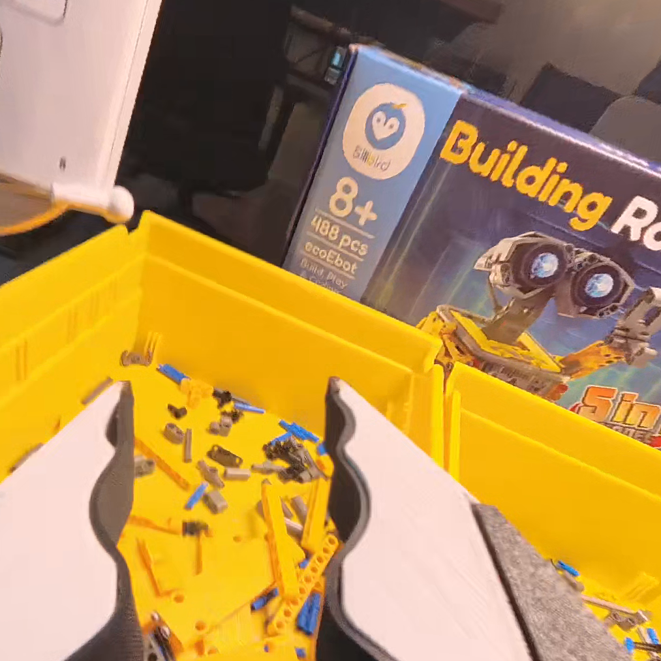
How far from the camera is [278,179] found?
3223 mm

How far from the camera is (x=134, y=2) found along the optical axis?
0.17 metres

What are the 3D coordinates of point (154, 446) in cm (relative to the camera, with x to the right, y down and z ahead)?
(-10.8, 7.2, 30.0)

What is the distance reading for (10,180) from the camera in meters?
0.17

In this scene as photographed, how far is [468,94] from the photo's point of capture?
0.32 metres

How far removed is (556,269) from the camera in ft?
1.08

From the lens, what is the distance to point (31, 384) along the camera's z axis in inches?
9.89

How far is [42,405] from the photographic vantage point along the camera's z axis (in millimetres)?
270

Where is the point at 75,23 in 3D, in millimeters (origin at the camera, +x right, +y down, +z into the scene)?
(-76, -87, 164)

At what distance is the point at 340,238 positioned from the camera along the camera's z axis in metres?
0.36

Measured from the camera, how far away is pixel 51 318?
25.9 cm
